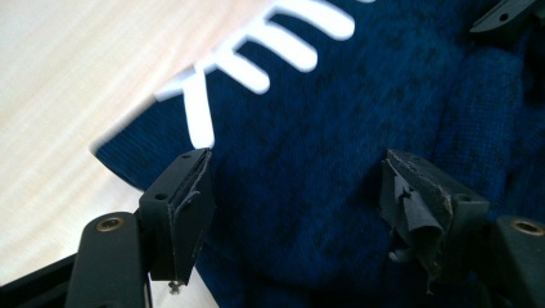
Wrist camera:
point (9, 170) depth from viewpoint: 15.0 cm
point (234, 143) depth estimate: 12.8 cm
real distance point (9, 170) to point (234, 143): 12.7 cm
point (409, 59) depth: 12.6 cm
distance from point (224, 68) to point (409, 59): 8.7 cm
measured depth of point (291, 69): 13.1 cm
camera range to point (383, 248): 9.5 cm
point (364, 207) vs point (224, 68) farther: point (224, 68)
